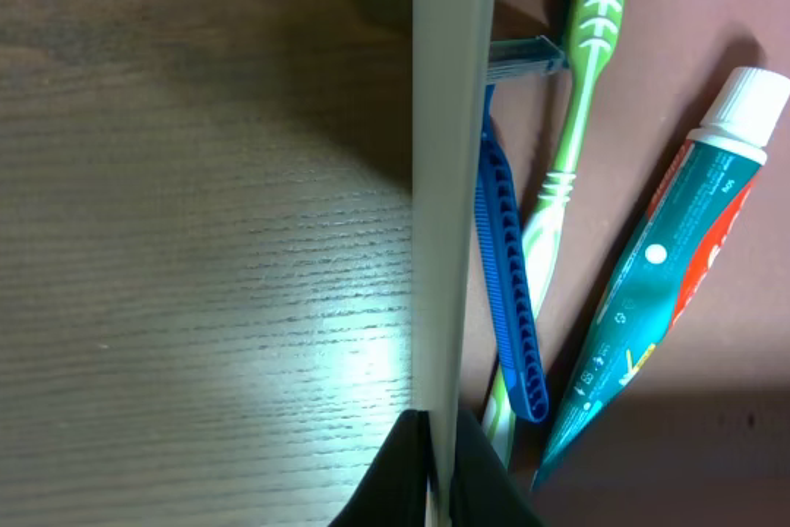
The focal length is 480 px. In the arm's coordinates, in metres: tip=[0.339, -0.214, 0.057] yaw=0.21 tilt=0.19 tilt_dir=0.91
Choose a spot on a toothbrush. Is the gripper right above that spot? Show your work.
Toothbrush: at (547, 217)
Going straight down, the gripper lands at: (395, 299)
Offset right in the image ≈ 0.044 m
Offset up in the image ≈ 0.032 m
Image right, in the arm's axes = (cos(yaw), sin(yaw)) = (cos(0.21), sin(0.21)) = (0.978, 0.208)
Image up, in the arm's axes = (-sin(yaw), cos(yaw)) = (-0.208, 0.978)
Move = offset right · image right + offset up · image up = 0.044 · (0.978, 0.208) + 0.032 · (-0.208, 0.978) = (0.036, 0.040) m
Target = tip + move = (0.339, -0.214) + (0.036, 0.040) = (0.375, -0.174) m
Distance to move = √(0.036² + 0.040²) = 0.054 m
Lined up (within 0.02 m)? 0.054 ≥ 0.02, so no
